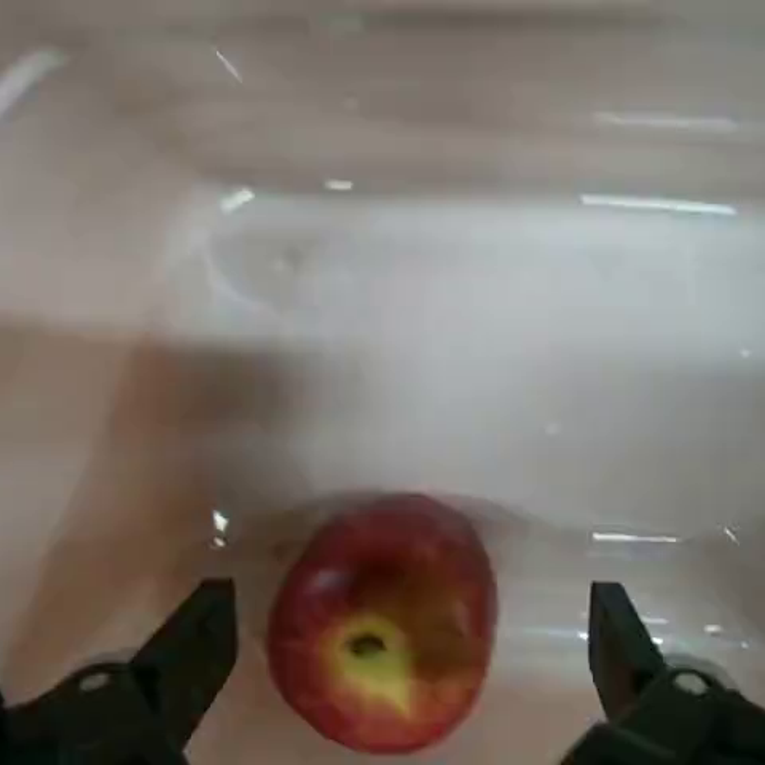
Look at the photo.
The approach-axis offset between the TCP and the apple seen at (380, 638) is 25 mm.
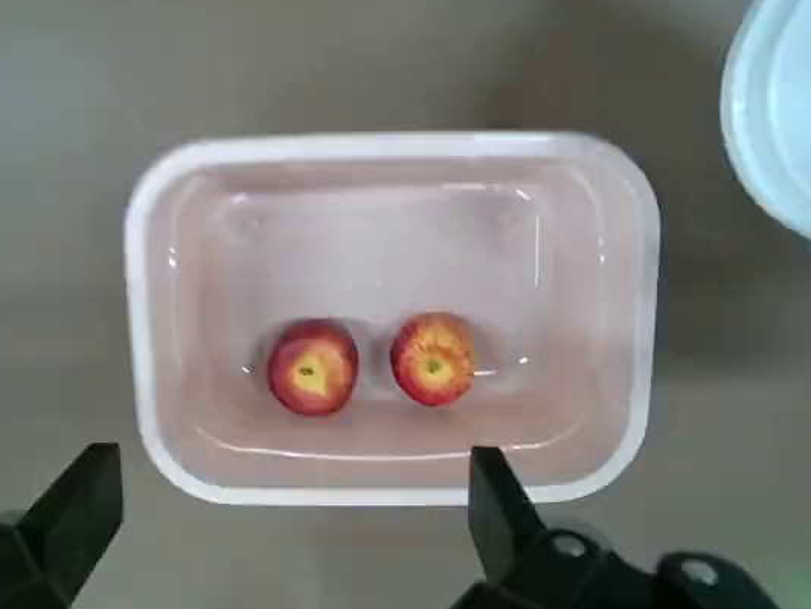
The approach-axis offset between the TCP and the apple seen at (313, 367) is 293 mm.
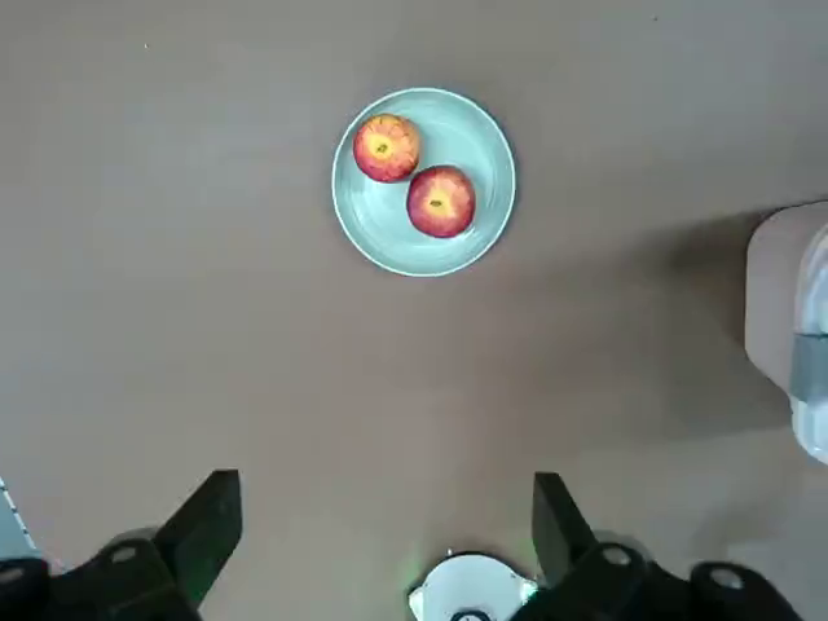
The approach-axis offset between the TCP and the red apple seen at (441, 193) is 365 mm.
